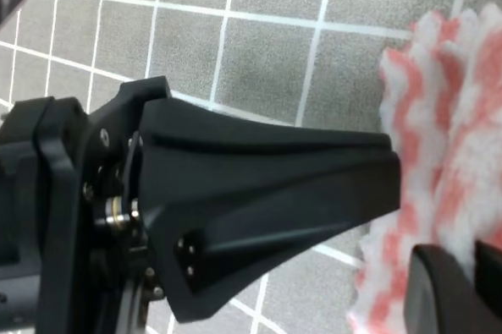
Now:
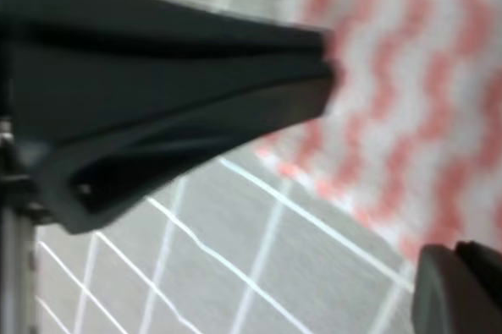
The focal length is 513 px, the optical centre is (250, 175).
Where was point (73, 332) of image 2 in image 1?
out of view
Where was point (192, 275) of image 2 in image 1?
out of view
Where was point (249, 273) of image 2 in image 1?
out of view
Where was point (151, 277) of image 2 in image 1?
out of view
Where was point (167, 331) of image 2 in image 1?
out of view
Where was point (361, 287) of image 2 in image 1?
out of view
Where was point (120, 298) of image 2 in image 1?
out of view
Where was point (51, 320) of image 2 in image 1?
out of view
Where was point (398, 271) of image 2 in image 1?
out of view
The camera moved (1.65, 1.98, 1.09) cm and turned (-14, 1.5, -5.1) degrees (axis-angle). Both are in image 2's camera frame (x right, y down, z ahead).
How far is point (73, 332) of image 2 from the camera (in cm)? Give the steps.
Match in image 1: out of view, so can't triangulate
Depth ≈ 30.2 cm
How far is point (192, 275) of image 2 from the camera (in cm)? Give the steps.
Match in image 1: out of view, so can't triangulate
Depth ≈ 22.1 cm
